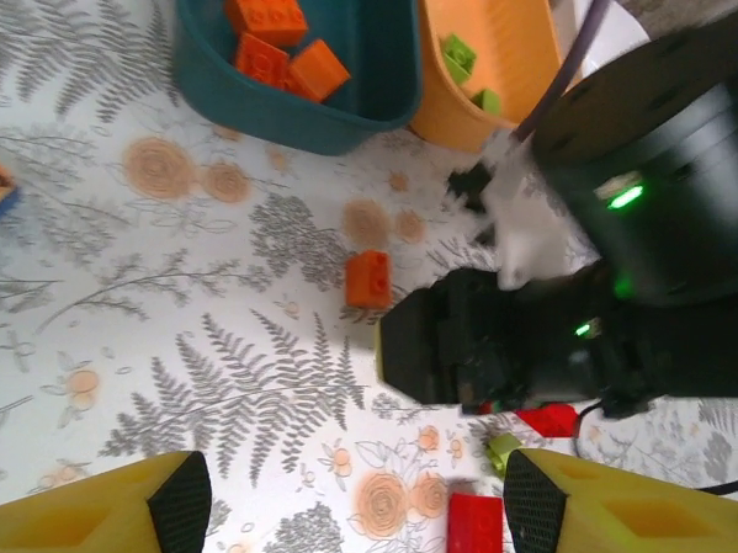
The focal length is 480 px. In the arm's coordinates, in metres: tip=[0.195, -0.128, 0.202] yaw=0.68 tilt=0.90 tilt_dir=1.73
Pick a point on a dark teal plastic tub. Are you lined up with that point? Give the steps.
Dark teal plastic tub: at (372, 33)
Going straight down, the gripper lands at: (160, 455)
Offset right in the image ≈ 0.121 m
Offset up in the image ≈ 0.315 m
Image right, in the arm's axes = (cos(yaw), sin(yaw)) = (cos(0.68), sin(0.68)) = (0.778, 0.629)
Image up, in the arm's axes = (-sin(yaw), cos(yaw)) = (-0.629, 0.778)
Move = offset right × image right + offset up × image up = 0.121 × (0.778, 0.629) + 0.315 × (-0.629, 0.778) = (-0.104, 0.321) m
Goal = tip + move = (0.195, -0.128) + (-0.104, 0.321) = (0.091, 0.193) m
Length of the move = √((-0.104)² + 0.321²) = 0.337 m
Lined up (within 0.02 m)? 0.337 ≥ 0.02, so no
